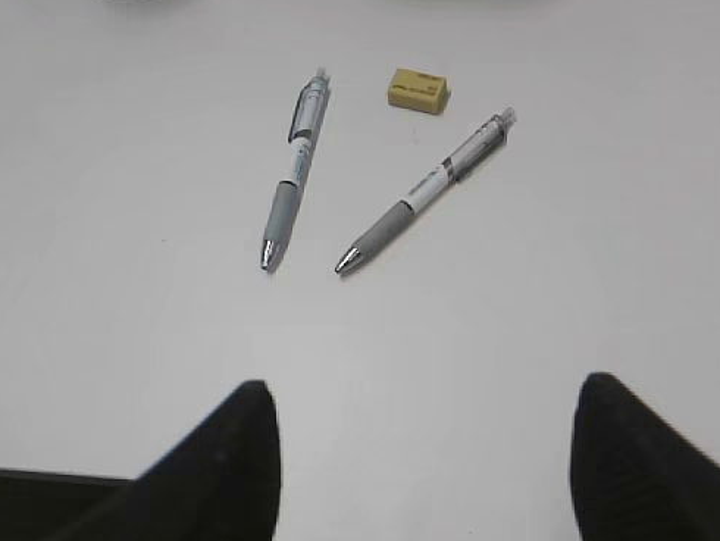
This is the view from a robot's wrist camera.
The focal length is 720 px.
**What gripper opening do I need for the eraser seen at (413,90) in cm? Return JSON.**
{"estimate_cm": 2.2}

